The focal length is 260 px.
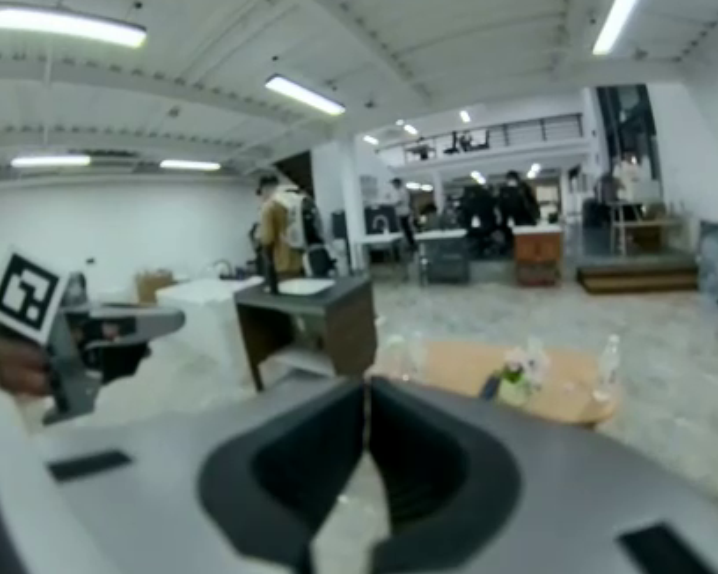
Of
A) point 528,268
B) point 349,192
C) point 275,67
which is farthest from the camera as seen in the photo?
point 349,192

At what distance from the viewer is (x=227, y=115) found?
10.447 ft

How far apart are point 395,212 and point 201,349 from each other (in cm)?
362.3

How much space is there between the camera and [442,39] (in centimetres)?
191.8

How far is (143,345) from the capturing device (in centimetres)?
25.3

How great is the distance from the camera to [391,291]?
13.010ft

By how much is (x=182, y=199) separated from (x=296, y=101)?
3682mm

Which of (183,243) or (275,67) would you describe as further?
(183,243)

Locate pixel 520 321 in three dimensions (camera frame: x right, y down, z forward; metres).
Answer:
(1.541, 0.364, 2.325)

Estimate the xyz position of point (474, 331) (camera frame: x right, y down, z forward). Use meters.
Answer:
(1.052, 0.430, 2.323)

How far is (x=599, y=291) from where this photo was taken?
2452mm

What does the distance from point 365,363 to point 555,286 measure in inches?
115.84

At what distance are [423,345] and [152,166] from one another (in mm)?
6085

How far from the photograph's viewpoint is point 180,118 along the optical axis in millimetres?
2928

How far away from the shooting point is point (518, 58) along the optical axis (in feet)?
7.13

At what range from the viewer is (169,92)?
206.2 centimetres

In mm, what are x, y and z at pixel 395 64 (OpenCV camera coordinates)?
(390, -2427, 2279)

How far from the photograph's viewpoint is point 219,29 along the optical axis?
56.66 inches

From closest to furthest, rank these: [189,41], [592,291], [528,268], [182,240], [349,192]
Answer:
[189,41] → [592,291] → [528,268] → [349,192] → [182,240]

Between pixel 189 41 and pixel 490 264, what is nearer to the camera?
pixel 189 41

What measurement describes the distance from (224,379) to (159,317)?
216.8 cm

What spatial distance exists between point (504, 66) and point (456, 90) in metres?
0.79
